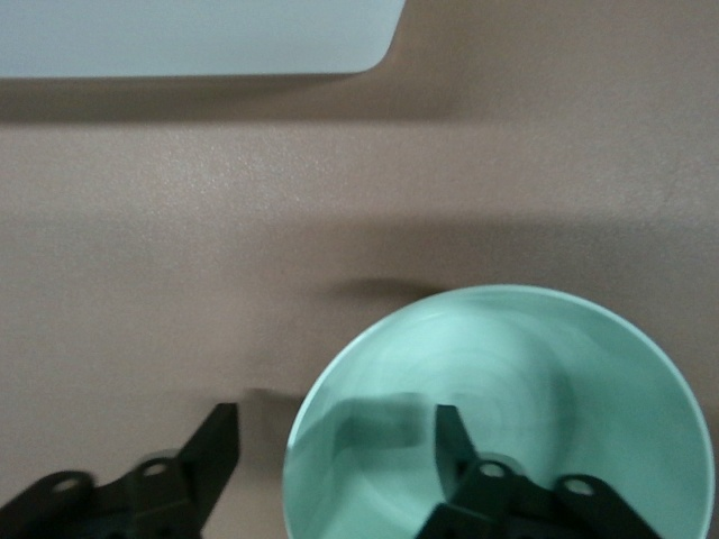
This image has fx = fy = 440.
Input: Give me the range from the camera to point (416, 377). Tell me briefly.
Output: The distance from the camera to point (416, 377) is 160mm.
Input: what is distance of the bowl located at (538, 382) to the camera
Tell me briefly.
Output: The camera sees the bowl located at (538, 382) at a depth of 159mm.
Input: how far away is point (654, 170) from the camera in this shot
Tell me briefly.
Output: Along the camera's viewing axis, point (654, 170) is 151mm out.
Input: At what distance from the camera does point (575, 243) appear? Tell me briefly.
Output: The estimated depth of point (575, 243) from the camera is 155mm.
Input: Quick one: depth of point (239, 243)? Tell me briefly.
Output: Along the camera's viewing axis, point (239, 243) is 157mm out.
Input: how far apart the bowl located at (538, 382) and point (575, 243)
Tell me briefly.
Output: The estimated distance from point (575, 243) to the bowl located at (538, 382) is 52mm.
